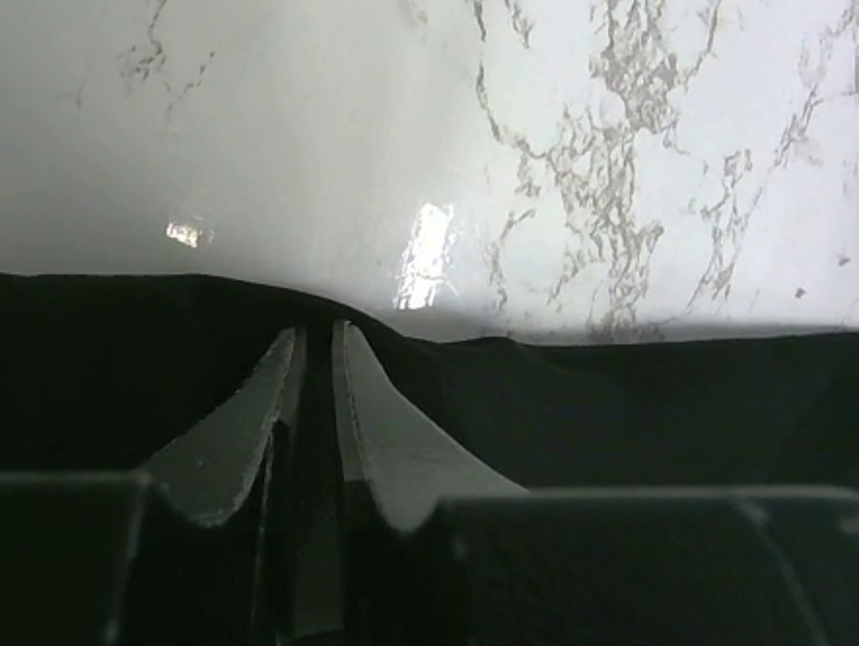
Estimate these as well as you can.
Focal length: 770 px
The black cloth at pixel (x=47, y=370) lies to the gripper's left.
